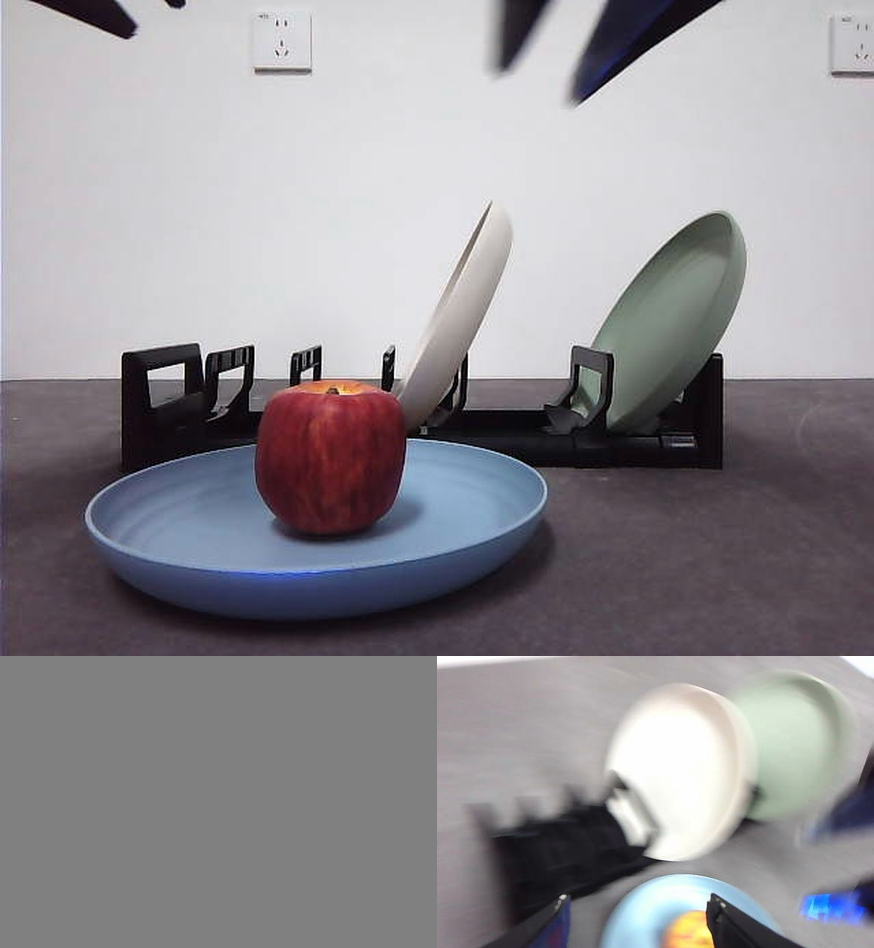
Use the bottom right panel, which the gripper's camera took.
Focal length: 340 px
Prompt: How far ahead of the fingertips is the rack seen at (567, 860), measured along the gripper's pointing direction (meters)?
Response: 0.259 meters

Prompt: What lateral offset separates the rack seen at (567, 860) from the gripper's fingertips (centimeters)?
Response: Left: 8.7 centimeters

